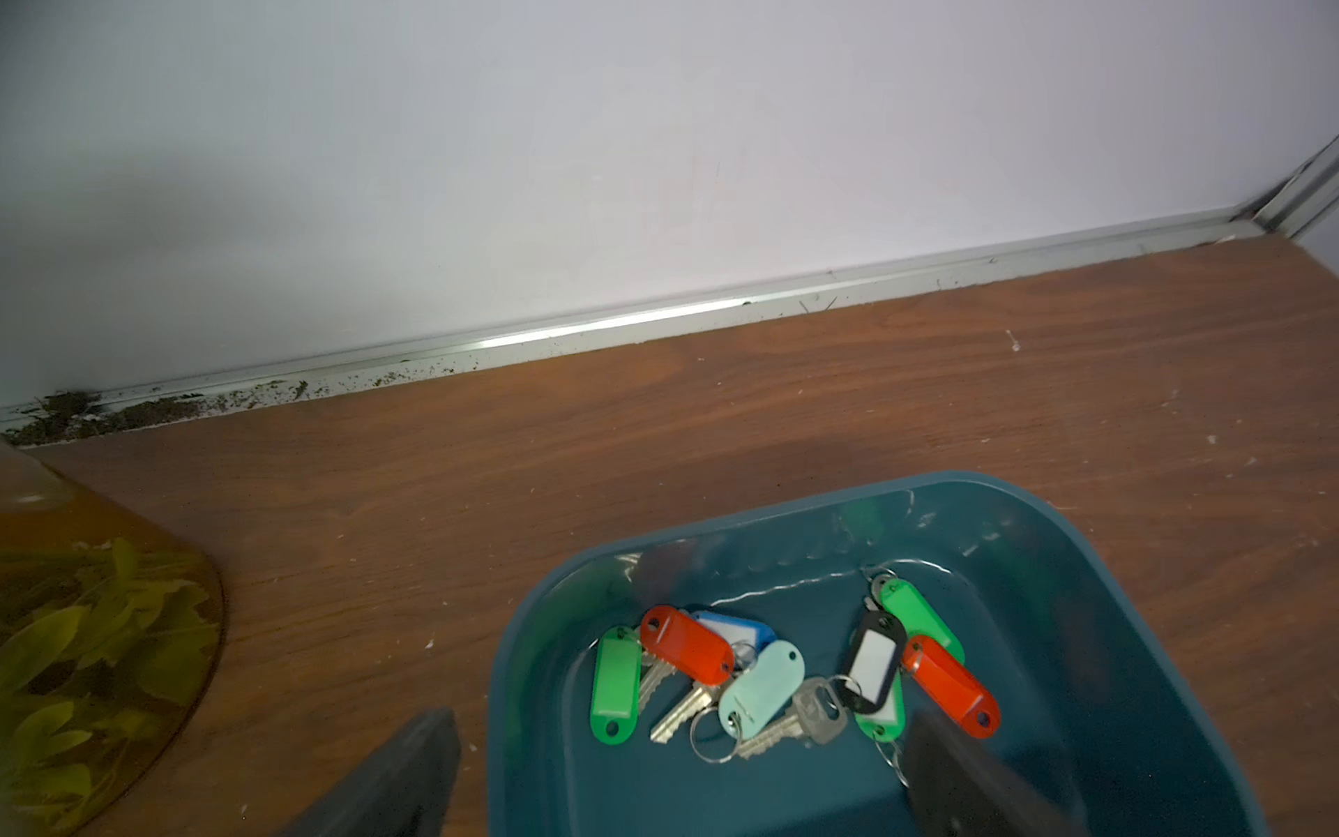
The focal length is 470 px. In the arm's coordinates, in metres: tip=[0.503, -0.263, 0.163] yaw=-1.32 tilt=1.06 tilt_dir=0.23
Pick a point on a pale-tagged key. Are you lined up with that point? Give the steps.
Pale-tagged key: pixel (806, 722)
Going straight down, the gripper lands at: (662, 759)
Error right in the picture ~ 0.066 m
Error up in the picture ~ 0.013 m
Picture right, in the arm's axes = (cos(yaw), sin(yaw)) = (cos(-1.32), sin(-1.32)) = (0.248, -0.969)
Picture up, in the arm's axes = (-sin(yaw), cos(yaw)) = (0.969, 0.248)
Move = error right * picture right + error up * picture up = 0.066 * (0.248, -0.969) + 0.013 * (0.969, 0.248) = (0.029, -0.061) m
Goal = tip + move = (0.503, -0.263) + (0.029, -0.061) = (0.532, -0.324) m
Length of the move = sqrt(0.029**2 + (-0.061)**2) = 0.068 m
Lined up (within 0.02 m)? 0.068 >= 0.02, so no
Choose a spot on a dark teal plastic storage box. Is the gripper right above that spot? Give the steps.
Dark teal plastic storage box: pixel (1109, 736)
Going straight down, the gripper lands at: (662, 759)
Error right in the picture ~ 0.185 m
Error up in the picture ~ 0.005 m
Picture right, in the arm's axes = (cos(yaw), sin(yaw)) = (cos(-1.32), sin(-1.32)) = (0.248, -0.969)
Picture up, in the arm's axes = (-sin(yaw), cos(yaw)) = (0.969, 0.248)
Move = error right * picture right + error up * picture up = 0.185 * (0.248, -0.969) + 0.005 * (0.969, 0.248) = (0.051, -0.178) m
Goal = tip + move = (0.503, -0.263) + (0.051, -0.178) = (0.554, -0.441) m
Length of the move = sqrt(0.051**2 + (-0.178)**2) = 0.185 m
Lined up (within 0.02 m)? 0.185 >= 0.02, so no
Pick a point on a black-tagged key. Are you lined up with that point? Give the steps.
Black-tagged key: pixel (872, 660)
Going straight down, the gripper lands at: (662, 759)
Error right in the picture ~ 0.100 m
Error up in the picture ~ 0.036 m
Picture right, in the arm's axes = (cos(yaw), sin(yaw)) = (cos(-1.32), sin(-1.32)) = (0.248, -0.969)
Picture up, in the arm's axes = (-sin(yaw), cos(yaw)) = (0.969, 0.248)
Move = error right * picture right + error up * picture up = 0.100 * (0.248, -0.969) + 0.036 * (0.969, 0.248) = (0.060, -0.088) m
Goal = tip + move = (0.503, -0.263) + (0.060, -0.088) = (0.563, -0.351) m
Length of the move = sqrt(0.060**2 + (-0.088)**2) = 0.107 m
Lined up (within 0.02 m)? 0.107 >= 0.02, so no
